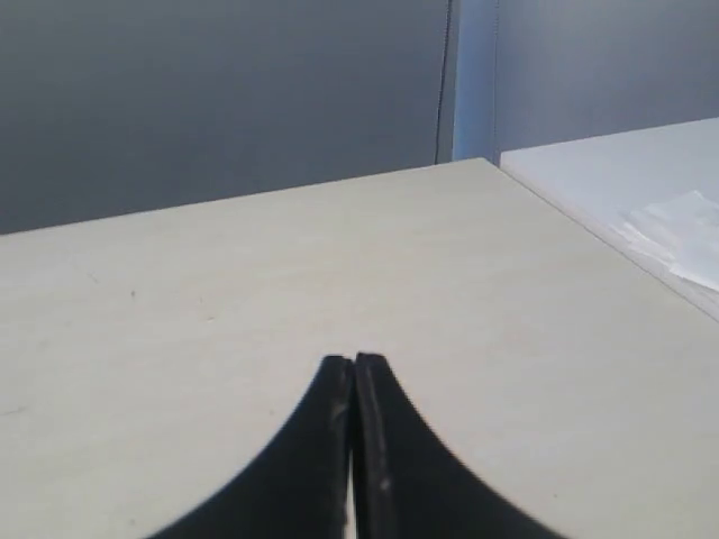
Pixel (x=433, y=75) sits 96.7 centimeters from the camera.
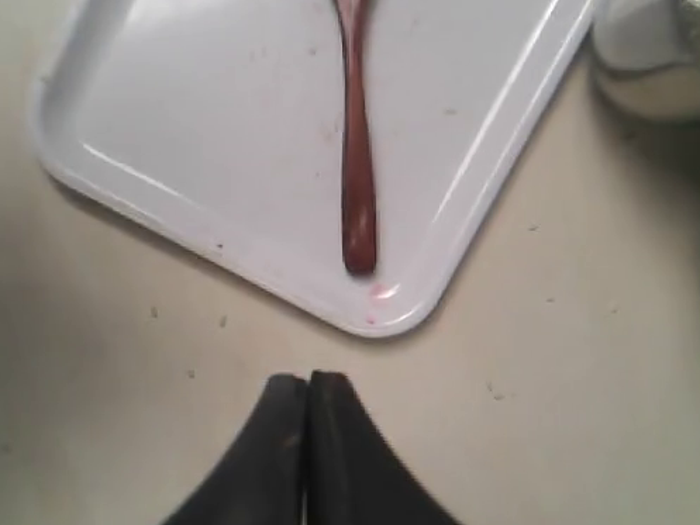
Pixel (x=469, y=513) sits 32.9 centimeters from the camera.
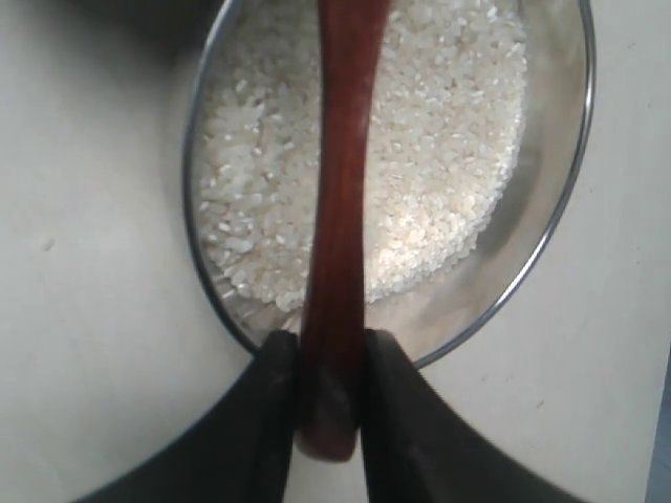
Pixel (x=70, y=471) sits 18.3 centimeters from the camera.
